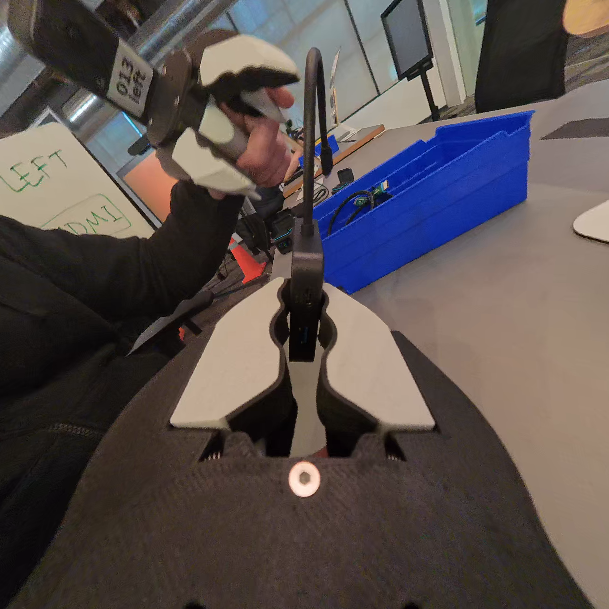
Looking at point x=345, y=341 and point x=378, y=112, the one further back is point x=378, y=112.
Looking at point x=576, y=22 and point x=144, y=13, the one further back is point x=144, y=13.
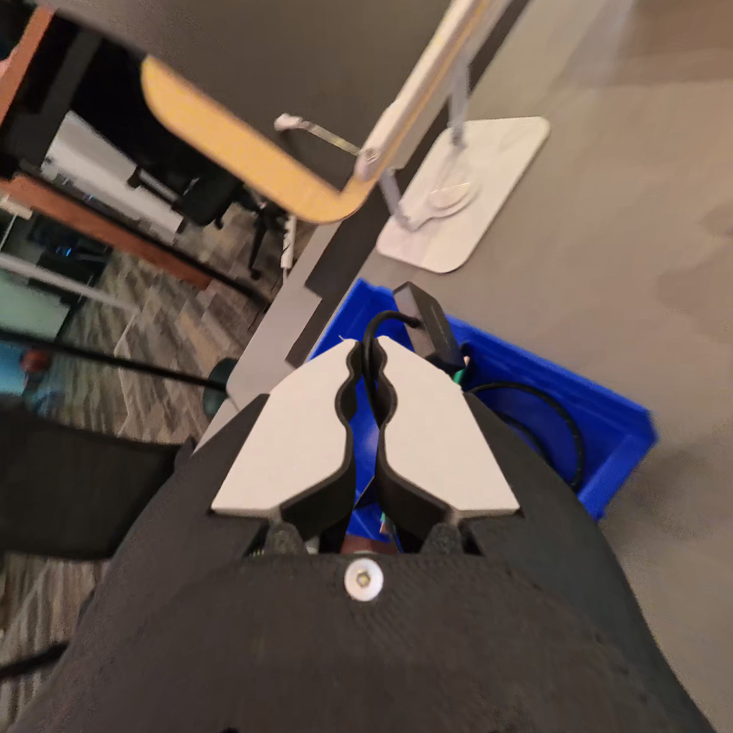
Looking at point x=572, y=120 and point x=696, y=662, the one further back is point x=572, y=120.
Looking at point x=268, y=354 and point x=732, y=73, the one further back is point x=268, y=354.
